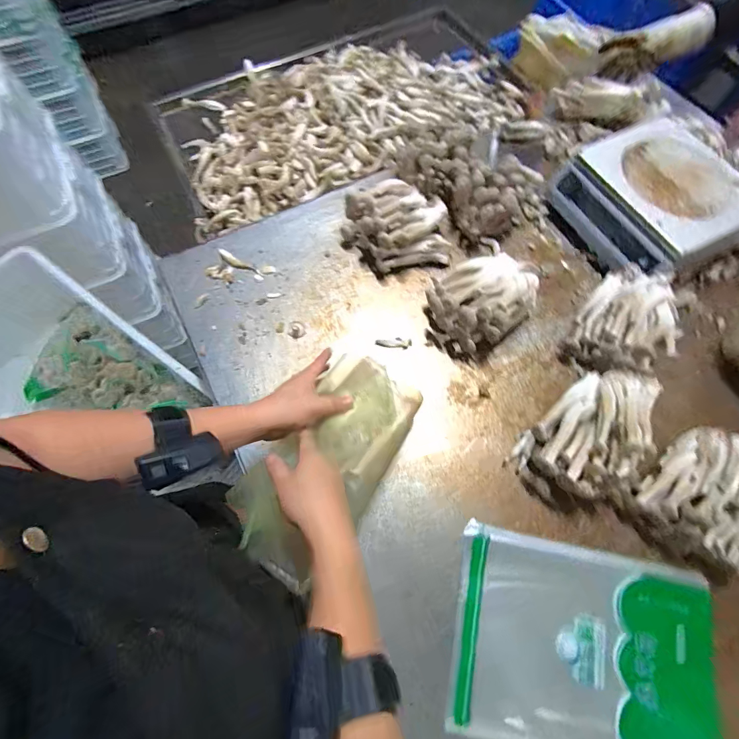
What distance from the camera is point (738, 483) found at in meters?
0.475

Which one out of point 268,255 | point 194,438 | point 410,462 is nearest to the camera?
point 194,438

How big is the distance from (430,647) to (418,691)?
0.047m

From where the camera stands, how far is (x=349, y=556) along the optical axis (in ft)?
1.128

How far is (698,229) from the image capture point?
1.941ft

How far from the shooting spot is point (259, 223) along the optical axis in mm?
744

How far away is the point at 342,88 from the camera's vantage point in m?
0.955

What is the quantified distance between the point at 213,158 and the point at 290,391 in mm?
809

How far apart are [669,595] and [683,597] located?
1.6 centimetres

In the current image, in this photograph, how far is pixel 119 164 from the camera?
1780 millimetres

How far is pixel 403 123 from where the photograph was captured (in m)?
0.939

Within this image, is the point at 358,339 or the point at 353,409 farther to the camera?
the point at 358,339

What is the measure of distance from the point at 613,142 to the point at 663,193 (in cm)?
12.1

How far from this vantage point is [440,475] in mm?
551

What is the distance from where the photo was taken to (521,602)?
0.495m

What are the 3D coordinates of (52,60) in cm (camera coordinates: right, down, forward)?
(-120.8, -117.7, 145.4)

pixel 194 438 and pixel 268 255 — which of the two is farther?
pixel 268 255

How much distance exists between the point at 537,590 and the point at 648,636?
5.32 inches

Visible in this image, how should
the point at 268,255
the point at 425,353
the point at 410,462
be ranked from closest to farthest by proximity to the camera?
the point at 410,462, the point at 425,353, the point at 268,255

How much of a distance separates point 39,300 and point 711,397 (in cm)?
131.8

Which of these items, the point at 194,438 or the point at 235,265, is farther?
the point at 235,265

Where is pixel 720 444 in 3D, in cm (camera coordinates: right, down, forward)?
(47.2, 10.1, 51.4)

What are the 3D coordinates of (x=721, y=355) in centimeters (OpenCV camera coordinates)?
(55.9, -2.2, 60.7)
